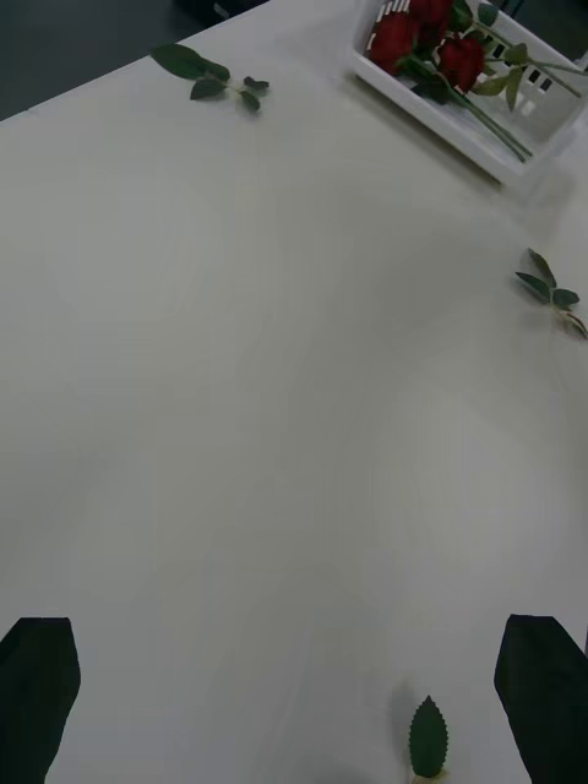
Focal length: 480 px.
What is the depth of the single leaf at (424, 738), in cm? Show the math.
True span ~ 2.6 cm
Edge pixels: (409, 738), (447, 738)
Span in the image = 447 - 409 = 38 px
Distance = focal length * true span / span in the image = 480 * 2.6 / 38 = 32.8 cm
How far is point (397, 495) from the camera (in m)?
0.42
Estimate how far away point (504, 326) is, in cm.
57.7
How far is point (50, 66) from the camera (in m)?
1.66
